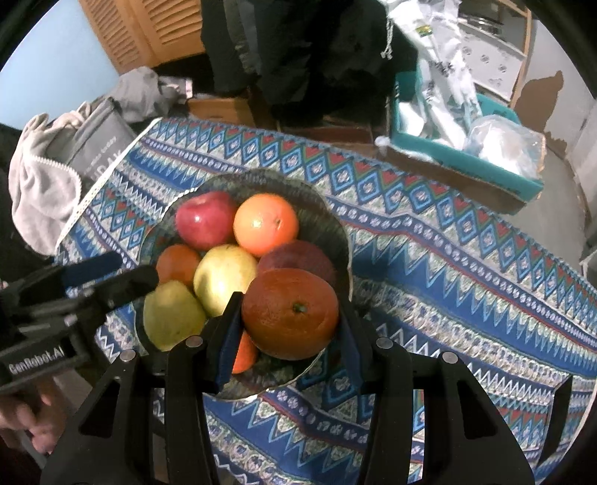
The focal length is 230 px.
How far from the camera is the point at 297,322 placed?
0.289ft

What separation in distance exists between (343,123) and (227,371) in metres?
0.75

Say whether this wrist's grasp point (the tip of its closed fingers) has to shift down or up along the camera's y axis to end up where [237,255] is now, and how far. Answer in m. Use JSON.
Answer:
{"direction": "up", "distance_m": 0.023}

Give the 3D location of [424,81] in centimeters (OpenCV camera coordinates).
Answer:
(24.9, -29.5, 29.1)

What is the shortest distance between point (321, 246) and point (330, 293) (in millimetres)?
123

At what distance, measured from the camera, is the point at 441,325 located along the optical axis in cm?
17.9

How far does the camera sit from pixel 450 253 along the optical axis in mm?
203

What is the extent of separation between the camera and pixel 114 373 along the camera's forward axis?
0.05 metres

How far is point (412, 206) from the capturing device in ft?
0.71

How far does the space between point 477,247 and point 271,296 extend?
25.0cm

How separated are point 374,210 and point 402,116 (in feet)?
0.97

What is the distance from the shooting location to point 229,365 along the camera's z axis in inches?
3.16

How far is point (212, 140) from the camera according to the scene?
347 millimetres

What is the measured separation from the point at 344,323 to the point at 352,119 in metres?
0.71

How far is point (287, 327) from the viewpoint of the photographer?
8.8cm

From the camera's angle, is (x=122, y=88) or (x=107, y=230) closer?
(x=107, y=230)

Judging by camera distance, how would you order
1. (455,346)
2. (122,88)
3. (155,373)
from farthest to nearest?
(122,88) > (455,346) > (155,373)

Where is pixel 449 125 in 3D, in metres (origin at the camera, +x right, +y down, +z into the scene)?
(0.308, -0.222, 0.320)

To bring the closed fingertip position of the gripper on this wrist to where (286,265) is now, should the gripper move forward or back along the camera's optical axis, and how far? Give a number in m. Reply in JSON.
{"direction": "forward", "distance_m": 0.045}

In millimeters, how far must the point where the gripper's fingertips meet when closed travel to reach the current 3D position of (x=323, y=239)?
103

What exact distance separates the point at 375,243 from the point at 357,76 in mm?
417

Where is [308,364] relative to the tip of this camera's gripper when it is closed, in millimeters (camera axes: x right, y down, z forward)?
(13, 55, 24)

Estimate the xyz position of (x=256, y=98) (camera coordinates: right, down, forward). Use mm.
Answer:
(-109, -483, 665)

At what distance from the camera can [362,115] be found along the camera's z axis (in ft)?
1.95

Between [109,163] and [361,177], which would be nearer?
[361,177]

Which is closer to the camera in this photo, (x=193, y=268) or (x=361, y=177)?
(x=193, y=268)

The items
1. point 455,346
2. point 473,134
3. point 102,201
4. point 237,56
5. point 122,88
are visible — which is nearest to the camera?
point 455,346
